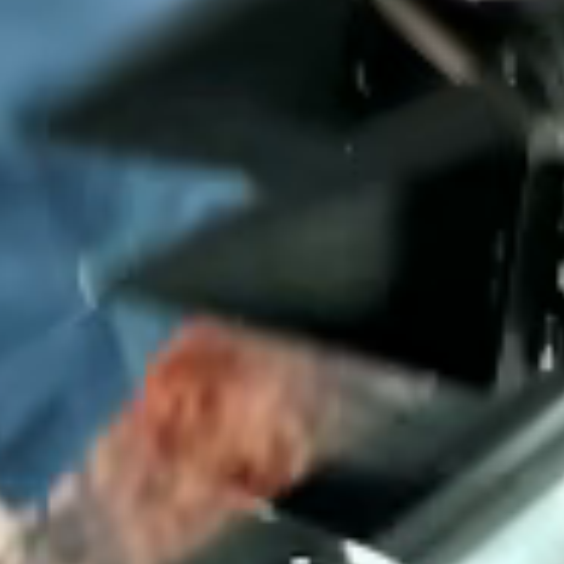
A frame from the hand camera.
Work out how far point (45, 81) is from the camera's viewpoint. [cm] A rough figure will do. 45 cm
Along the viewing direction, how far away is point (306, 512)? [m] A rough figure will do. 0.56 m
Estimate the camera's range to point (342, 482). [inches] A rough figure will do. 22 in
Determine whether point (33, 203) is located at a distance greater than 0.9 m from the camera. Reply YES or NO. NO
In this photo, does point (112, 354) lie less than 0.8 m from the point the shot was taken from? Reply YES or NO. YES
